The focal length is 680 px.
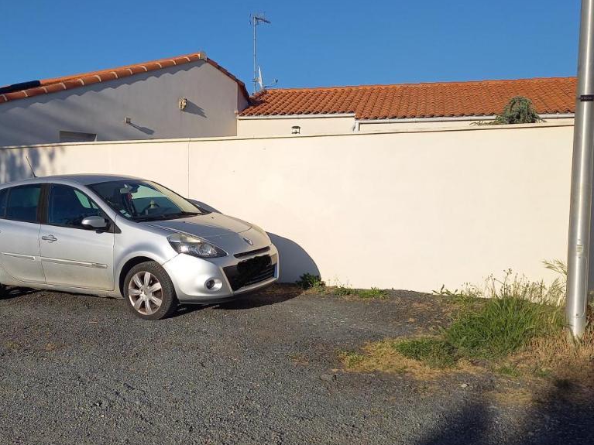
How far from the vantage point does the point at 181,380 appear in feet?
17.6

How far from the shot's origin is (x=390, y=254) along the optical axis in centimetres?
857

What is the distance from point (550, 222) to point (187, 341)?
13.8 ft

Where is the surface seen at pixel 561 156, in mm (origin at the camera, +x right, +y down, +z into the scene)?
(2862, -715, 7683)

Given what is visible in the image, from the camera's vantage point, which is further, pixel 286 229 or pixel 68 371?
pixel 286 229

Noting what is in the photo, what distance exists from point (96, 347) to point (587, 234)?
4465 mm

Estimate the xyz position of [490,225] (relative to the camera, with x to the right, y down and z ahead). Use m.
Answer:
(2.20, 0.04, 8.02)

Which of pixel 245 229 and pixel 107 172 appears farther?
pixel 107 172

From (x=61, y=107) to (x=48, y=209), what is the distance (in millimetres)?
6360

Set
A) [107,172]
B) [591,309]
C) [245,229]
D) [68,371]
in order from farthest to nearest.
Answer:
[107,172] > [245,229] > [591,309] > [68,371]

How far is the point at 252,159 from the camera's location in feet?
30.3

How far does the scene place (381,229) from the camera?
339 inches

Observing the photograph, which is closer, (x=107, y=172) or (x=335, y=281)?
(x=335, y=281)

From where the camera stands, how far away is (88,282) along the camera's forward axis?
7403 mm

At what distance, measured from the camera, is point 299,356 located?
19.5 feet

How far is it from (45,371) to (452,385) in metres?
3.25

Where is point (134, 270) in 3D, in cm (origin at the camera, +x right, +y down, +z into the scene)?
(-172, 51, 713)

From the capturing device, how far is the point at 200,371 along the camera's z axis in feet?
18.3

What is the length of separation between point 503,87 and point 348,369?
642 inches

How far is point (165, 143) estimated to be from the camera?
32.4ft

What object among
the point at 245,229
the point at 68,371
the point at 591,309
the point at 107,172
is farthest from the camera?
the point at 107,172

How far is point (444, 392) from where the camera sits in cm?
505

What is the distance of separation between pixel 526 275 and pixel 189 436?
491 cm
